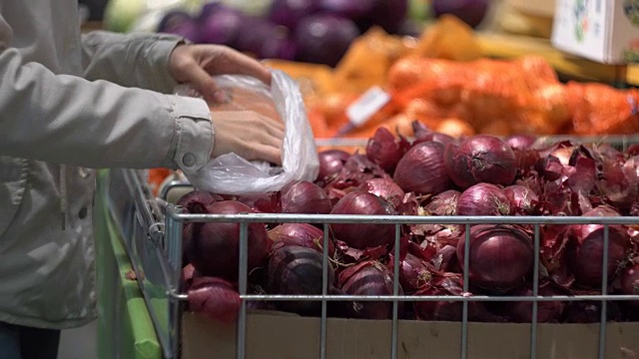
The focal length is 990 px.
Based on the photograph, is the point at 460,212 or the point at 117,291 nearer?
the point at 460,212

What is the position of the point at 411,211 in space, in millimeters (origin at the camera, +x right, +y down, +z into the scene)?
(124, 44, 1329)

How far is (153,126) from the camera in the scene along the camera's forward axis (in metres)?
1.13

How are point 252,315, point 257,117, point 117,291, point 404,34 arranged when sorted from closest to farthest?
point 252,315, point 257,117, point 117,291, point 404,34

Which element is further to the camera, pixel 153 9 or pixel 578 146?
pixel 153 9

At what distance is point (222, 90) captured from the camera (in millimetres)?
1504

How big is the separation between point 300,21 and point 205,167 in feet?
9.01

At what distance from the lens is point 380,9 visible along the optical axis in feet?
12.8

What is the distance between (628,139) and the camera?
195cm

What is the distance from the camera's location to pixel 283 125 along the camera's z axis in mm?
1423

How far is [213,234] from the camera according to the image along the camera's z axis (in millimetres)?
1073

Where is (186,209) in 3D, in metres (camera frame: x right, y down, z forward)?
(-0.16, 0.04, 1.17)

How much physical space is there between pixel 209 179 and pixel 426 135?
518mm

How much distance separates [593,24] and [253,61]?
1.13m

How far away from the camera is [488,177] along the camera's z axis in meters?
1.35

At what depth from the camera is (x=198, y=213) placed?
1100 millimetres

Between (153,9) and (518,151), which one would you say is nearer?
(518,151)

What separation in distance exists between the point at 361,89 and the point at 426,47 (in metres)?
0.25

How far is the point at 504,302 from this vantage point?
1.14 meters

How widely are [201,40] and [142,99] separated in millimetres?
2628

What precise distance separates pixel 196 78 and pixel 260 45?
2.29m

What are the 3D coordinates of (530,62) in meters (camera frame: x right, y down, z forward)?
(0.60, -0.33, 2.81)

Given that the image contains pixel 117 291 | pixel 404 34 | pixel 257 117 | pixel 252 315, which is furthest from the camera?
pixel 404 34
